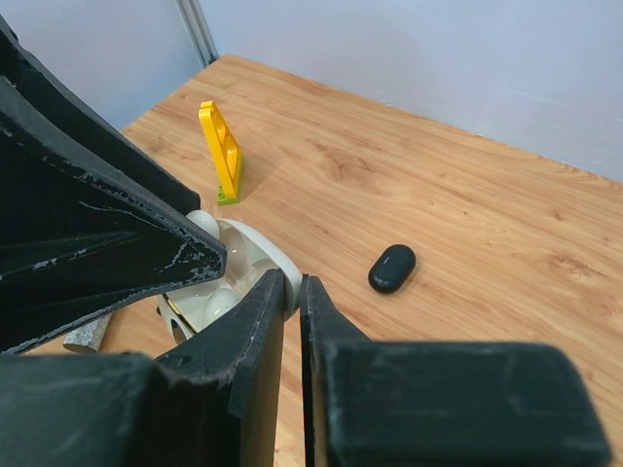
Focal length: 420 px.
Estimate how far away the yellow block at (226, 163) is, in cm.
57.6
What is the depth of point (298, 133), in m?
0.682
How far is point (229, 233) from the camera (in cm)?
15.7
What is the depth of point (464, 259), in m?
0.491
